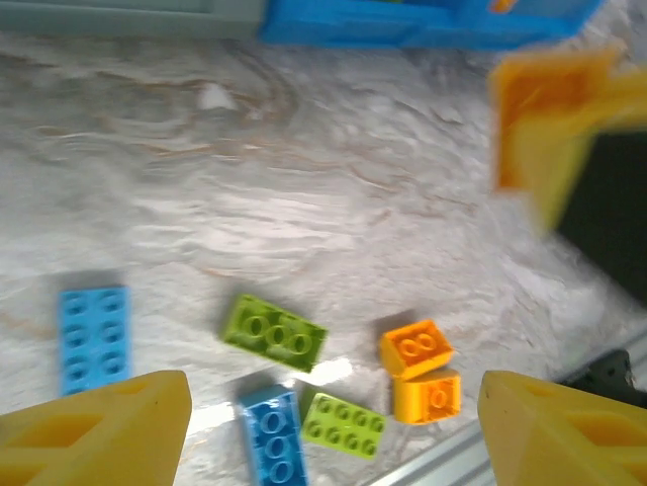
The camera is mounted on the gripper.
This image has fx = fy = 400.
Q: Would the blue brick near (93, 316) sit on the left once the photo is rotated through 180 degrees?
A: No
Q: Answer false or true: the blue brick near (93, 316) is to the right of the green brick near (259, 328).
A: False
